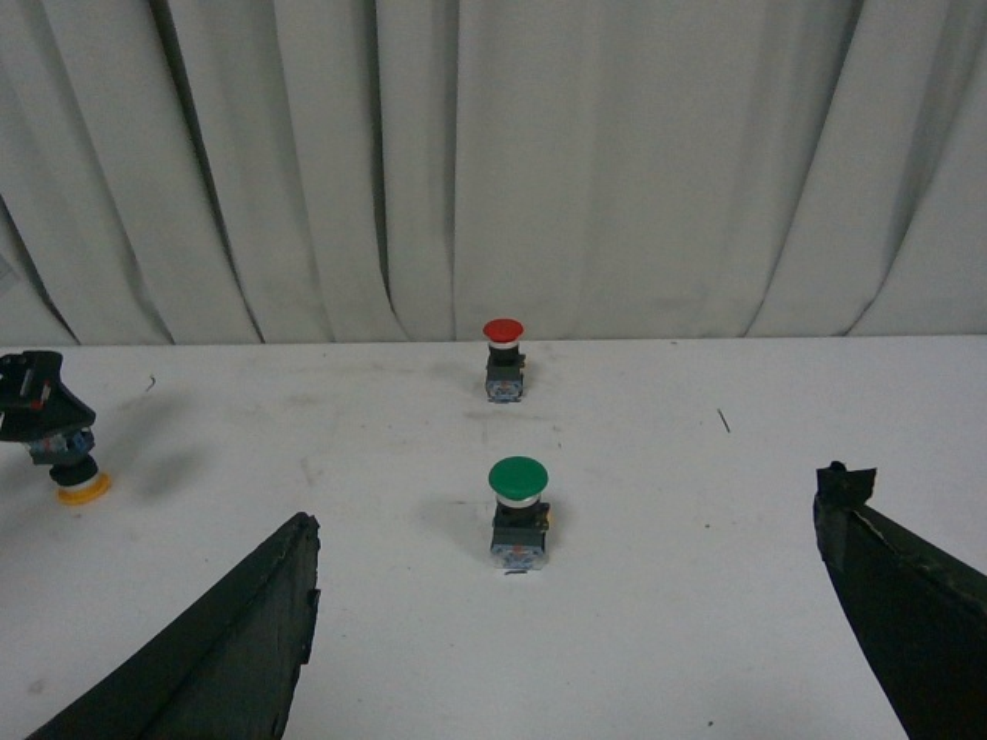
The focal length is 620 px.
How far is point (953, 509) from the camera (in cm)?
46.9
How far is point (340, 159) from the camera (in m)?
0.574
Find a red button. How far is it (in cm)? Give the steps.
Pixel: (501, 330)
Opposite edges: (483, 330), (523, 330)
Size in pixels = 523 − 483 = 40 px
Physical size ≈ 3.8 cm
Depth = focal length × physical size / size in pixels = 620 × 3.8 / 40 = 58.9 cm
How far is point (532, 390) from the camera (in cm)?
62.4
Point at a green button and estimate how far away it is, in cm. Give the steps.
Pixel: (518, 478)
Opposite edges: (489, 478), (546, 478)
Size in pixels = 546 − 489 = 57 px
Physical size ≈ 3.7 cm
Depth = focal length × physical size / size in pixels = 620 × 3.7 / 57 = 40.2 cm
